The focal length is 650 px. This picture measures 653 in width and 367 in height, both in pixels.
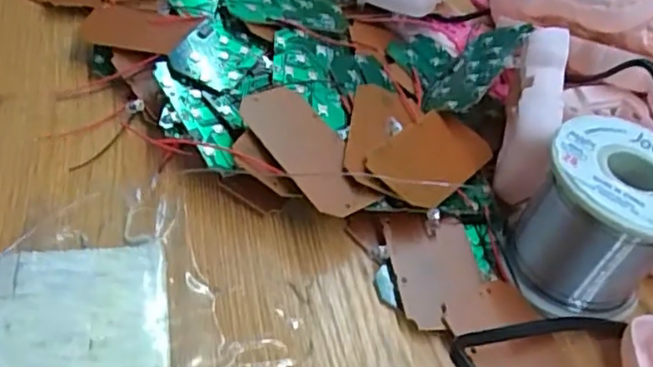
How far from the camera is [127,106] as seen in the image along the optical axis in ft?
1.05

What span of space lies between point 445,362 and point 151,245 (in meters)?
0.13

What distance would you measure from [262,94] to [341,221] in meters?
0.07

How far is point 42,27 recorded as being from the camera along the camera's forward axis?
0.36m

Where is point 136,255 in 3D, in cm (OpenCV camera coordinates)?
(-7.8, 2.9, 26.2)

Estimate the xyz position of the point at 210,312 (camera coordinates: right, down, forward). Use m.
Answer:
(-0.046, 0.051, 0.257)

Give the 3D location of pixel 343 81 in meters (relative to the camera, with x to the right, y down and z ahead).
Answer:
(0.008, -0.052, 0.334)

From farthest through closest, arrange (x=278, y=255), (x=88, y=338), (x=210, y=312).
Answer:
1. (x=278, y=255)
2. (x=210, y=312)
3. (x=88, y=338)

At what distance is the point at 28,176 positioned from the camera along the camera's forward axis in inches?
11.17

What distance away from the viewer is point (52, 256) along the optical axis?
25.3 centimetres

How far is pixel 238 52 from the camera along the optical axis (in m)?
0.34

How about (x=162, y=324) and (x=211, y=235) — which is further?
(x=211, y=235)

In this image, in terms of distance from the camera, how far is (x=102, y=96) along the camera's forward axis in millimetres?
325

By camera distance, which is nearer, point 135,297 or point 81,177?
point 135,297

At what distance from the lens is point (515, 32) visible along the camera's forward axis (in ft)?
1.19

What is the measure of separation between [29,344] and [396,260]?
149mm

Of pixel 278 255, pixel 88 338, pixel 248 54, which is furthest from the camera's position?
pixel 248 54

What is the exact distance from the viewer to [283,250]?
0.29 metres

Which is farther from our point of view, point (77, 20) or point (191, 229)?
point (77, 20)

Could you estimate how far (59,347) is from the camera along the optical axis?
227mm

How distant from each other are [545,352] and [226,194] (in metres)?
0.15

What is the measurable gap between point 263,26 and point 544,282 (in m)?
0.19

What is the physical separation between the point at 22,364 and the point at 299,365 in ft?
0.32
